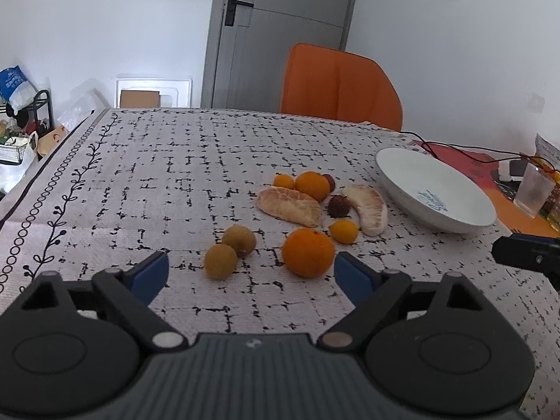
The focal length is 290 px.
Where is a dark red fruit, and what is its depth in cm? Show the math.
Location: (338, 206)
Opposite edges: (326, 206), (352, 206)
Size in pixels = 352 - 326 = 26 px
Real size ≈ 2.9 cm
Distance = focal length · real size / size in pixels = 290 · 2.9 / 26 = 32.3 cm
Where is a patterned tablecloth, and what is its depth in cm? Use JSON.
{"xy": [178, 176], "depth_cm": 32.3}
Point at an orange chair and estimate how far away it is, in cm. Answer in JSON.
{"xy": [338, 82], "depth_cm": 88.1}
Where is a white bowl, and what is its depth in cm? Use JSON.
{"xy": [404, 176], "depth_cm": 40.8}
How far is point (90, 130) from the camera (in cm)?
40.6
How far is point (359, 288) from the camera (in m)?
0.112
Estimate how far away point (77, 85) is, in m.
1.481
